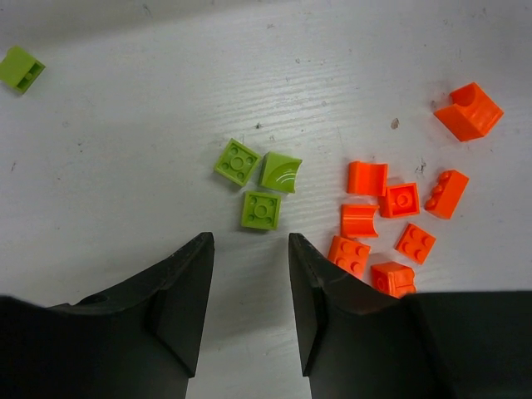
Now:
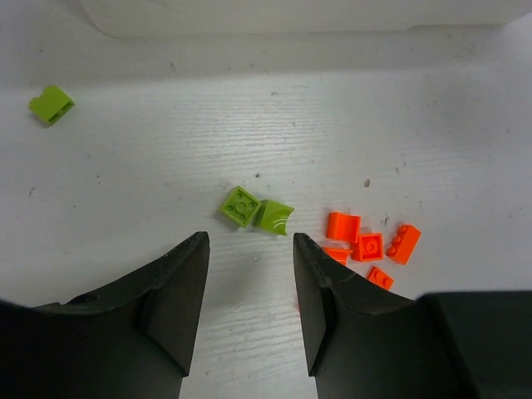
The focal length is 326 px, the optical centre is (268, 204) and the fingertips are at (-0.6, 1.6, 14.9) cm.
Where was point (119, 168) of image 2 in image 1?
[100, 133]
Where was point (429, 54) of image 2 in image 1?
out of view
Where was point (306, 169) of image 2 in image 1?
[316, 114]
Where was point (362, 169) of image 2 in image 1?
[387, 108]
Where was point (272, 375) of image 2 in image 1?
[291, 351]
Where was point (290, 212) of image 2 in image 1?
[298, 165]
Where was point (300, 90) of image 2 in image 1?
[302, 18]
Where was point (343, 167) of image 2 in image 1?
[363, 107]
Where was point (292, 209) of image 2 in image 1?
[299, 160]
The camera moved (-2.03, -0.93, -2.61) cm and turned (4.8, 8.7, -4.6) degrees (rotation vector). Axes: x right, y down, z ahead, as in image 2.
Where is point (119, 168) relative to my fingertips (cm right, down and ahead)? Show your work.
In image 1: (100, 133)
Lens distortion: small
Without the rotation = (100, 133) rotated by (-4.8, -8.7, 4.6) degrees = (41, 140)
Parallax in x = 41 - 119 = -78 px
Pixels from centre = 41 - 268 = -227 px
Depth = (focal length * move right - pixels from centre * move ahead) / parallax = (326 * (-2.03) - (-227) * (-2.61)) / (-78) = (-661.78 - 592.47) / (-78) = -1254.25 / (-78) = 16.1 cm
Right of the camera = (x - centre x) * depth / focal length = (119 - 268) * 16.1 / 326 = -7.4 cm
Down from the camera = (y - centre y) * depth / focal length = (168 - 204) * 16.1 / 326 = -1.8 cm
Offset = (right, down, depth) - fingertips = (-7.4, -1.8, 16.1) - (-0.6, 1.6, 14.9) = (-6.8, -3.4, 1.2) cm
If I closed now, would that point be between the fingertips? no
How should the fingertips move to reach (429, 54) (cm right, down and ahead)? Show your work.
In image 1: out of view, so can't triangulate
Estimated depth ~ 22.0 cm
Right of the camera ~ 11.0 cm
Down from the camera ~ -10.2 cm
Offset = (right, down, depth) - fingertips = (11.0, -10.2, 22.0) - (-0.6, 1.6, 14.9) = (11.6, -11.8, 7.1) cm
If I closed now, would that point be between the fingertips? no
